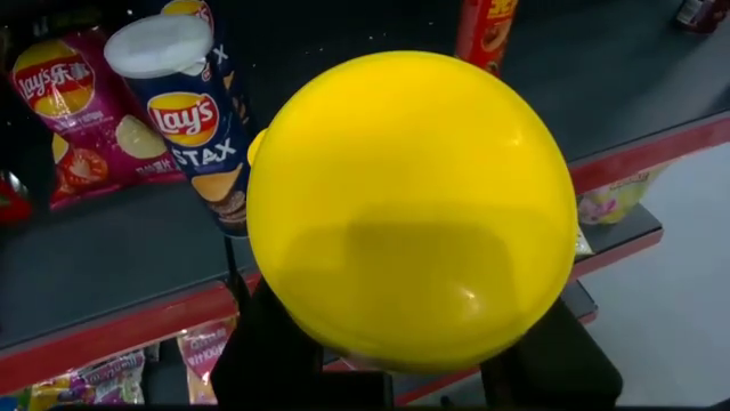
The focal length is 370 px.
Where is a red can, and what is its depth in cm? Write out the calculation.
Location: (487, 38)
Edges: (459, 25), (507, 37)
Apparent span = √((507 − 459)² + (37 − 25)²) = 49 px
Actual span ≈ 6.1 cm
Depth = focal length × actual span ÷ apparent span = 370 × 6.1 ÷ 49 = 46.1 cm
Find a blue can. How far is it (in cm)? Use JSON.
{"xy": [157, 53], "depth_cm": 23.8}
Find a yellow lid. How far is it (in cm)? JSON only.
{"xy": [412, 198], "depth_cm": 6.4}
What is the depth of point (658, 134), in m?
0.46
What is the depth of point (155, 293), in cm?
36.3
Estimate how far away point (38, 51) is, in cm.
38.3
